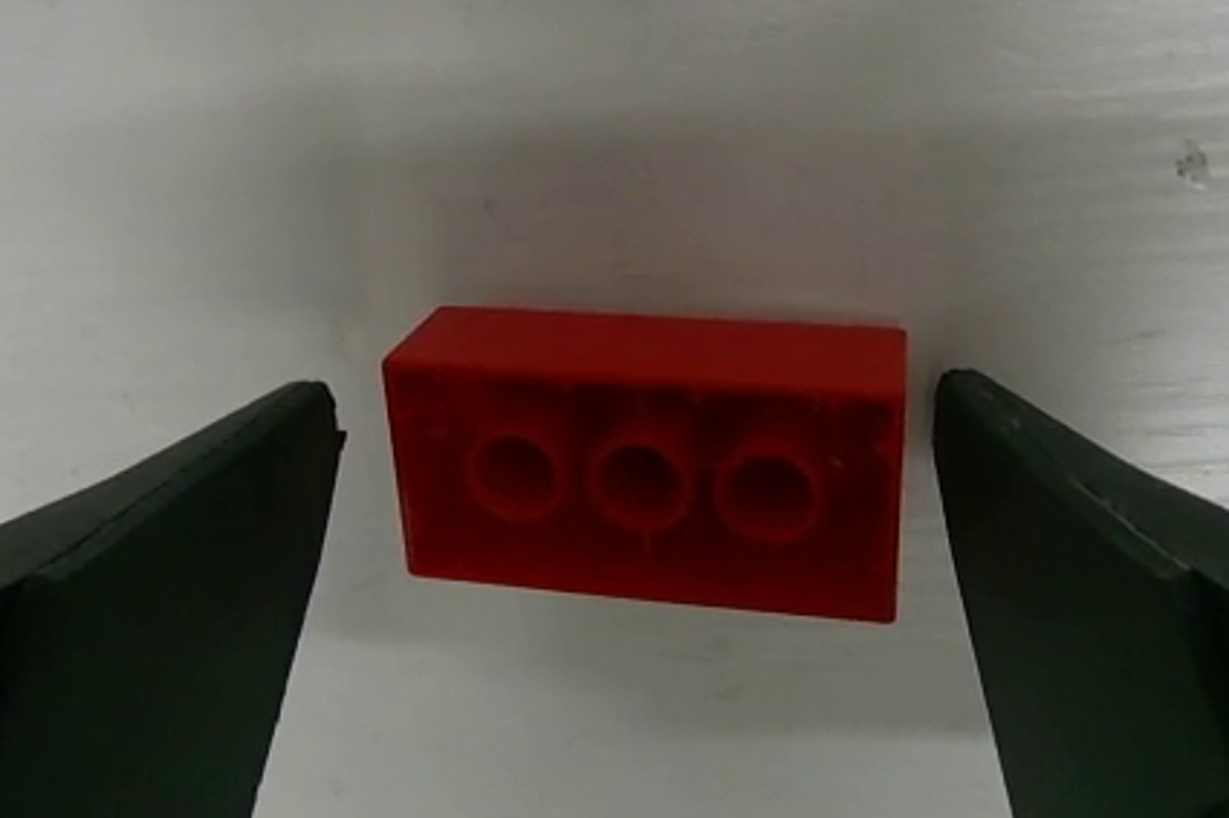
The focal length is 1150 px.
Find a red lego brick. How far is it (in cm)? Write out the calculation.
Location: (663, 461)
Opposite edges: (396, 450), (901, 475)
Apparent span = √((901 − 396)² + (475 − 450)²) = 506 px
Physical span ≈ 6.3 cm
Depth = focal length × physical span ÷ apparent span = 1150 × 6.3 ÷ 506 = 14.3 cm
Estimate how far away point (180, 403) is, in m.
0.179
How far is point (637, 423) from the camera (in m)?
0.138
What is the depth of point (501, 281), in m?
0.160
